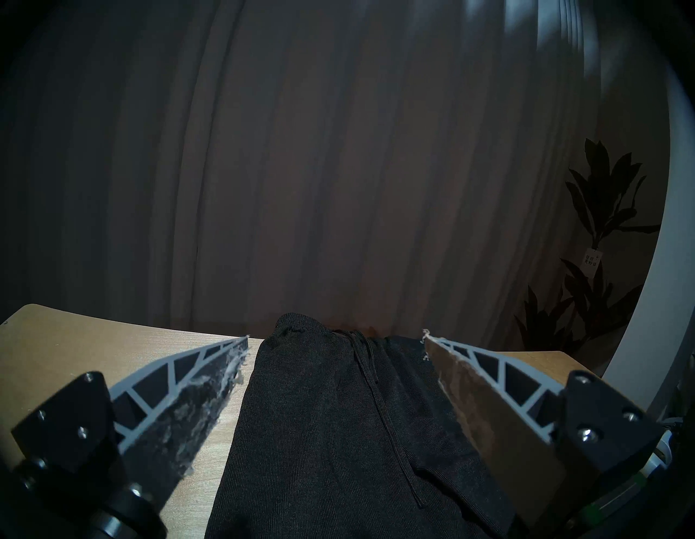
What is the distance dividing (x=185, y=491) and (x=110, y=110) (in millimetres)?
1134

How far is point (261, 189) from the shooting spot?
0.965 metres

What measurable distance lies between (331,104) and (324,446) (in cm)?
103.5

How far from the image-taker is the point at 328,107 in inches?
36.59

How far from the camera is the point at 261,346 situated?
365 millimetres

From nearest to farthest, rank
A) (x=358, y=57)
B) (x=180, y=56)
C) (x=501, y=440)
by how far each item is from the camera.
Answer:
(x=501, y=440) < (x=180, y=56) < (x=358, y=57)

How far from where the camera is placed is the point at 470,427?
0.263 feet

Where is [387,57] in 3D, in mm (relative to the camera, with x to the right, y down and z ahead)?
(163, -800, 910)

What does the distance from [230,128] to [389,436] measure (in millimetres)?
1000

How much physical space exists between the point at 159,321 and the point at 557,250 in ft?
6.387

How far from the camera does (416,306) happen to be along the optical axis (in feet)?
4.054

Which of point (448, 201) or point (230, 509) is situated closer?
point (230, 509)

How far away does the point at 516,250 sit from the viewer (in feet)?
4.038

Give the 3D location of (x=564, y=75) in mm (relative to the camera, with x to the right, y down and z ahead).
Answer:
(1094, -960, 1007)

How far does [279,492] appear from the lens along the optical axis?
191 mm

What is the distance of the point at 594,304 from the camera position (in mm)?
1010

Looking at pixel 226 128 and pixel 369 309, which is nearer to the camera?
pixel 226 128

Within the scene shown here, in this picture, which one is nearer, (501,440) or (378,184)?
(501,440)

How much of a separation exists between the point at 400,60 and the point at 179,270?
116.3 centimetres

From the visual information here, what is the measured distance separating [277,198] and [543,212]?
1270 mm

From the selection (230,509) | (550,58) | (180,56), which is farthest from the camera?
(550,58)

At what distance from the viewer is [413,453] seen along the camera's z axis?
264 millimetres

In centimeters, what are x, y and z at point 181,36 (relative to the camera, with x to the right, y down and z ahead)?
(-55.1, -78.5, 70.6)
